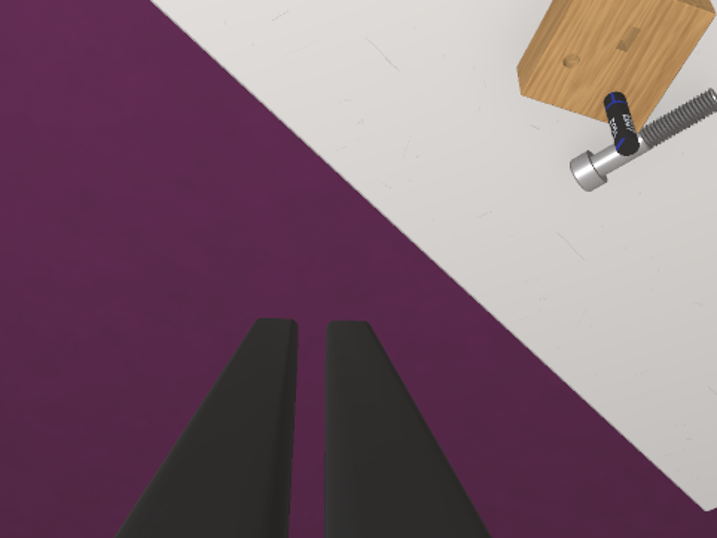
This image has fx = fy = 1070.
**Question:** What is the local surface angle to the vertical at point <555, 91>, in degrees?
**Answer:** 90

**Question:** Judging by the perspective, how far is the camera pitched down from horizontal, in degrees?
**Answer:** 48

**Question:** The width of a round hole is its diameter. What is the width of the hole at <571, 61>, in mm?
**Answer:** 7

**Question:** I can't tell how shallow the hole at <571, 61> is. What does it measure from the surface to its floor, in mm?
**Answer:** 8

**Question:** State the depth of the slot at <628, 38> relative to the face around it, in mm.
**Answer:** 10

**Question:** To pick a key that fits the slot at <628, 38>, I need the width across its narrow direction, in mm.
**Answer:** 6

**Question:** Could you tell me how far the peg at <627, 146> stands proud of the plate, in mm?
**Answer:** 36

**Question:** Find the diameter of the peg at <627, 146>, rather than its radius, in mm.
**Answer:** 10

